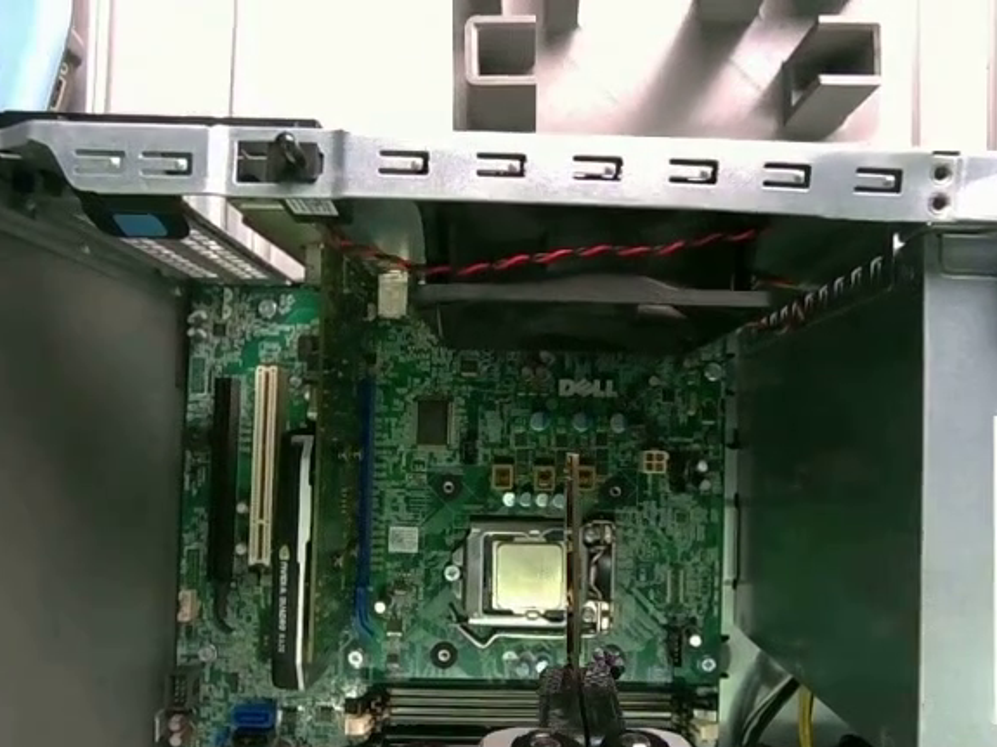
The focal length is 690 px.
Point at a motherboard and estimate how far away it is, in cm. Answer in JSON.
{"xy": [375, 545], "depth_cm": 30.9}
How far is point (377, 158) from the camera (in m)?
0.155
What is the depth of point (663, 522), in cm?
31.2
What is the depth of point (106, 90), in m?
0.326
